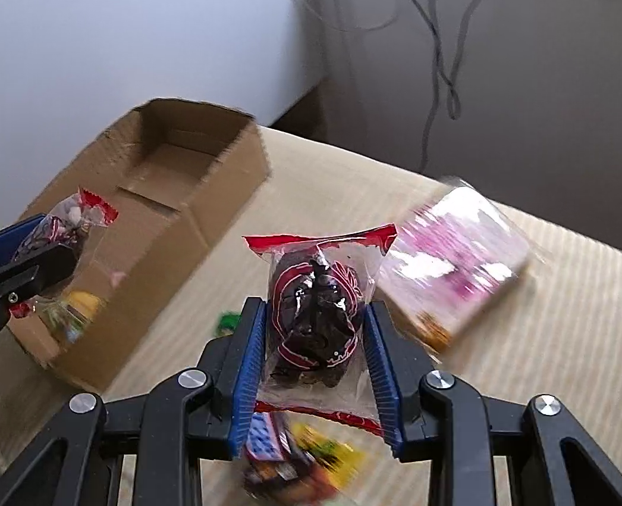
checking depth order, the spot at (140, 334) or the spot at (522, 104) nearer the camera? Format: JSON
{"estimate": "spot at (140, 334)"}
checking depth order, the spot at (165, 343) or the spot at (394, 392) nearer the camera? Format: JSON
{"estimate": "spot at (394, 392)"}
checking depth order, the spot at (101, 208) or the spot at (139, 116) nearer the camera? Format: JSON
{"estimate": "spot at (101, 208)"}
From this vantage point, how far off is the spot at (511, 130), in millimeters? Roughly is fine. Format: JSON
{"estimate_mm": 512}
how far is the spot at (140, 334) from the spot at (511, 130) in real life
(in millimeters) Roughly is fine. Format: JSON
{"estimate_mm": 584}
